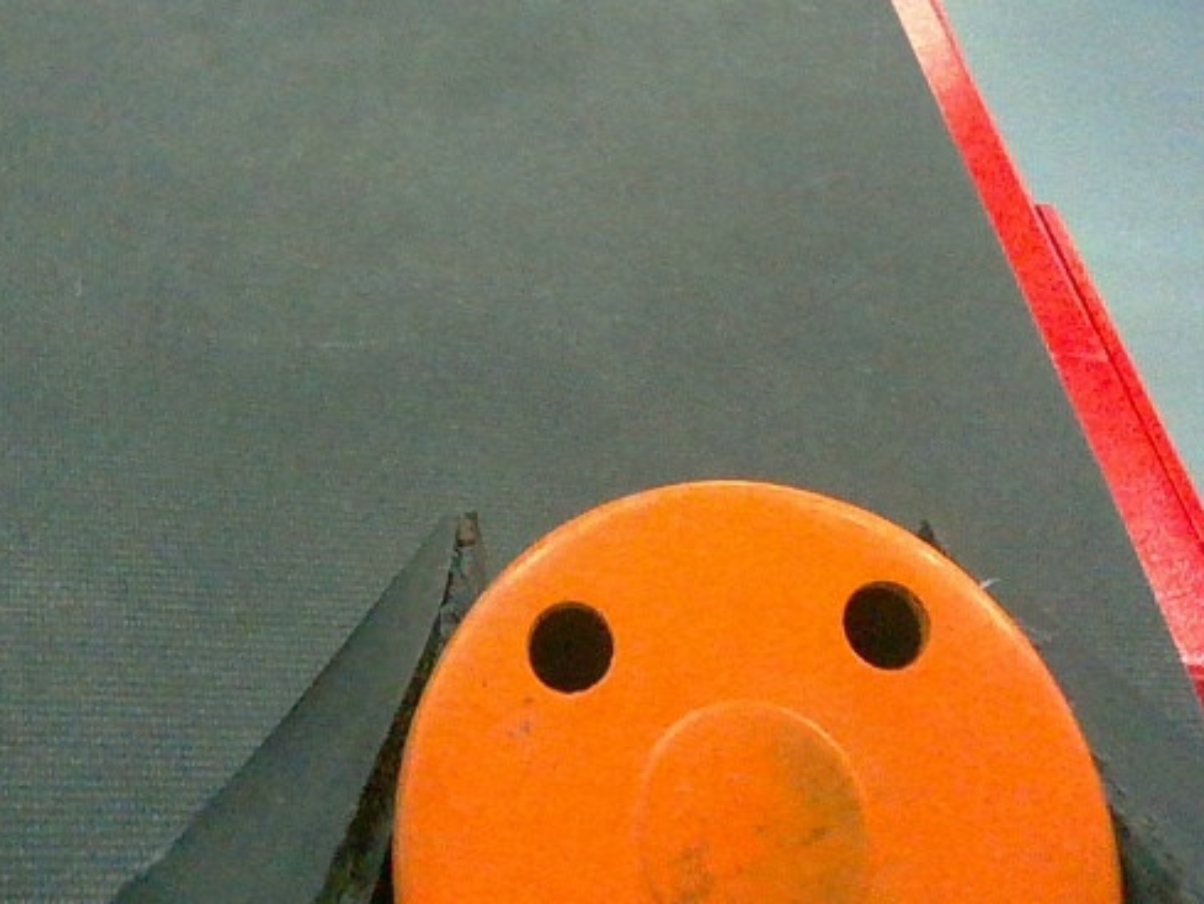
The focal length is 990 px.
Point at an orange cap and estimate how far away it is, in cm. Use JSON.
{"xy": [752, 703], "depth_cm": 6.6}
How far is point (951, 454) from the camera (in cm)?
34.4
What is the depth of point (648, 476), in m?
0.314
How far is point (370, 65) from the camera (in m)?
0.443
